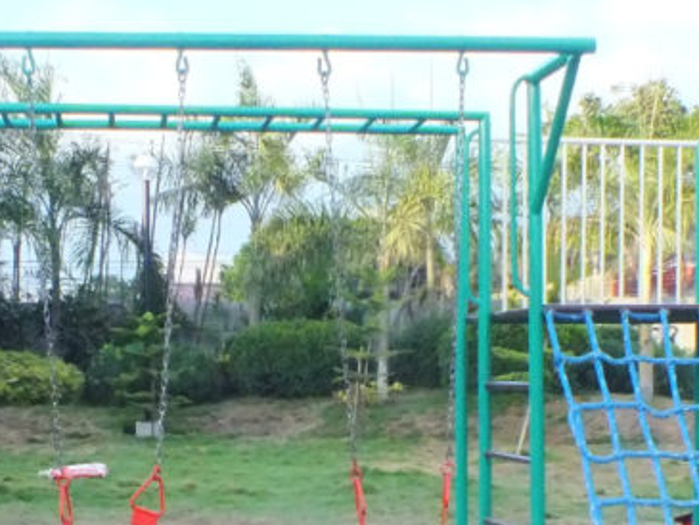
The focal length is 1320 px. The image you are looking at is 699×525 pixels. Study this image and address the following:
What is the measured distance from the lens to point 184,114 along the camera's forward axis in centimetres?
597

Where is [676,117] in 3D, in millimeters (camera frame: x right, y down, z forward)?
(6194, -2690, 26297)

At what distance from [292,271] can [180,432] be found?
3157 millimetres

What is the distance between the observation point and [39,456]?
544 inches

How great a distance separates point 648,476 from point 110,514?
5297 millimetres

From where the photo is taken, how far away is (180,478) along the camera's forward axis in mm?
11781

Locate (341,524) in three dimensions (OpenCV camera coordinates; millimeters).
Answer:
(-53, 1793, 8939)

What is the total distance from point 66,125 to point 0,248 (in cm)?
1192

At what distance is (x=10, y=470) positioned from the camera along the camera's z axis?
12.4 m

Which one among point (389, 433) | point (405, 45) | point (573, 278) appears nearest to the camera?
point (405, 45)

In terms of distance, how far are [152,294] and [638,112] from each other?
38.9ft

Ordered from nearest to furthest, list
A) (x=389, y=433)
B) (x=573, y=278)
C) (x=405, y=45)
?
(x=405, y=45) < (x=389, y=433) < (x=573, y=278)

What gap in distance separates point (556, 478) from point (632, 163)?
35.6 ft

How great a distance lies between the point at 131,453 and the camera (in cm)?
1393

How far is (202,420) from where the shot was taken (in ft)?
54.3

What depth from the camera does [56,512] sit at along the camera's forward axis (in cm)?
949

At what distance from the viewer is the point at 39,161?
17.0 m

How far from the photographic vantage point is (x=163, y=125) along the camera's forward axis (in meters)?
6.60

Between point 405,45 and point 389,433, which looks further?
point 389,433

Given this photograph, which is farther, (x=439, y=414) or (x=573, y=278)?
(x=573, y=278)

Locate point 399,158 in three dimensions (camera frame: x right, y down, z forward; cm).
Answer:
(64, -136, 1793)

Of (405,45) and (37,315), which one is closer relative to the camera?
(405,45)

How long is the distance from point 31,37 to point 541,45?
2098mm
